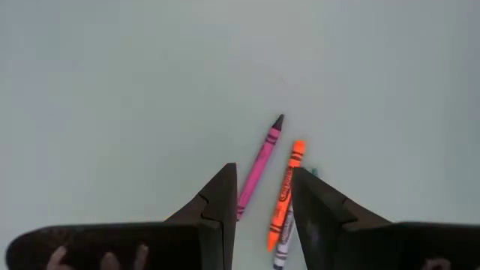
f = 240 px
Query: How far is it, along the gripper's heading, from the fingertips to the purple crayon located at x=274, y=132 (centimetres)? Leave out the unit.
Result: 8.6
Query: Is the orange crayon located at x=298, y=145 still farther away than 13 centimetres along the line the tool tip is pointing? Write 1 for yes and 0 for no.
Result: 0
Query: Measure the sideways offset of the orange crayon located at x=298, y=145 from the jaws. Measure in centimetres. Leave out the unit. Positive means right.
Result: +3.3
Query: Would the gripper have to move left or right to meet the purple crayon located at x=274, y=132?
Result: right
